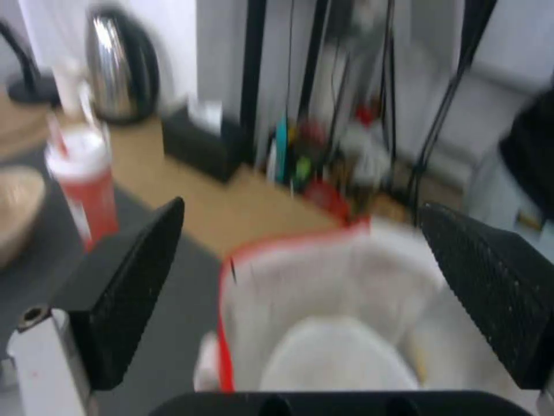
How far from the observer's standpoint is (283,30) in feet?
3.111

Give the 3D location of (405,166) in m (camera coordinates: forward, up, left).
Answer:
(2.769, 0.295, -1.269)

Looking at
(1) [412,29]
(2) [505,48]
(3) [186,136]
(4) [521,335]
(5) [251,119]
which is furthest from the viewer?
(2) [505,48]

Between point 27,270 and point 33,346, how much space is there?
61.5cm

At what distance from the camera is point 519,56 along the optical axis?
6.490 ft

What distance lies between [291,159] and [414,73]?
73.98 inches

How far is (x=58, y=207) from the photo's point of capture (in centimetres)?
61.7

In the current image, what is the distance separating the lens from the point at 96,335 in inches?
2.65

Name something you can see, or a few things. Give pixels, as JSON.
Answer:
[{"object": "white round container", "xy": [337, 361]}, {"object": "bag", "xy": [323, 271]}]

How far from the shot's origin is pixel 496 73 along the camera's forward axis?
2077 millimetres

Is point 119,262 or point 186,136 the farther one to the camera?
point 186,136

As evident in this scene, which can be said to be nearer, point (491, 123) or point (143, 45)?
point (143, 45)

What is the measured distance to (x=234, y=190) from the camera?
78.2 centimetres

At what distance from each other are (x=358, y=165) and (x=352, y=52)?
64.2cm

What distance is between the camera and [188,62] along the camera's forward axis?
0.788m

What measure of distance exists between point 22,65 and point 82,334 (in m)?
1.078

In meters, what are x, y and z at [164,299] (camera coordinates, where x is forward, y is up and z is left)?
(0.535, -0.133, 0.217)

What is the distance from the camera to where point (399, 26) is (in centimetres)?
242.0
